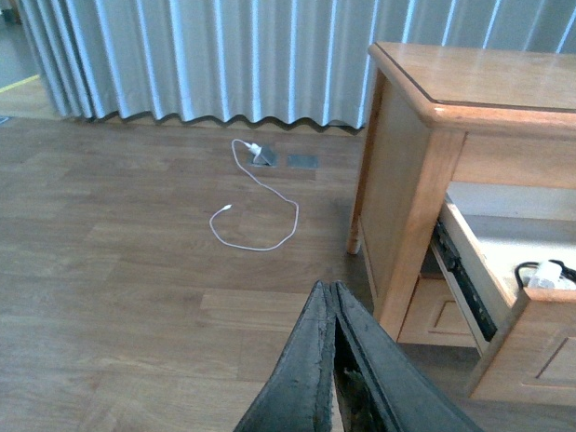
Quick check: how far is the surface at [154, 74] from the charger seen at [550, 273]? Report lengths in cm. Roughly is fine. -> Roughly 163 centimeters
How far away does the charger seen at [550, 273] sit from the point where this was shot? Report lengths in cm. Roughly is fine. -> Roughly 41 centimeters
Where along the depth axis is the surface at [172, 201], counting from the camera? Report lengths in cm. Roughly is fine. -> Roughly 117 centimeters
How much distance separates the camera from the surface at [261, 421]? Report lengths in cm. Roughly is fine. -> Roughly 6 centimeters
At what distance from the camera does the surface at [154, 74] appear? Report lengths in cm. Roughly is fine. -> Roughly 161 centimeters
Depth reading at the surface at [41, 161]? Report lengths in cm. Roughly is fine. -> Roughly 138 centimeters
